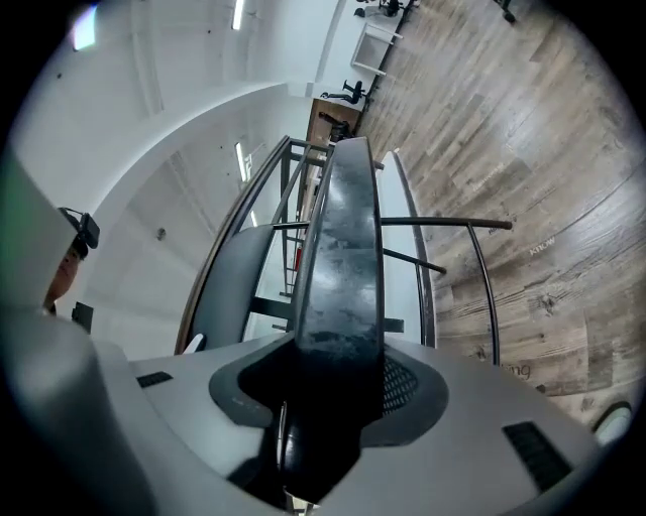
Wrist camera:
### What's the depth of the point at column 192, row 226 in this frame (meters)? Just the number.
3.07

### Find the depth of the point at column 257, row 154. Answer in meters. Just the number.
4.37

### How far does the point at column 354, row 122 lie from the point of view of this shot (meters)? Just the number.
3.45

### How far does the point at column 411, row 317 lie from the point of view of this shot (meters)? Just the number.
0.62

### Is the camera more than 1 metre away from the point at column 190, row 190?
yep

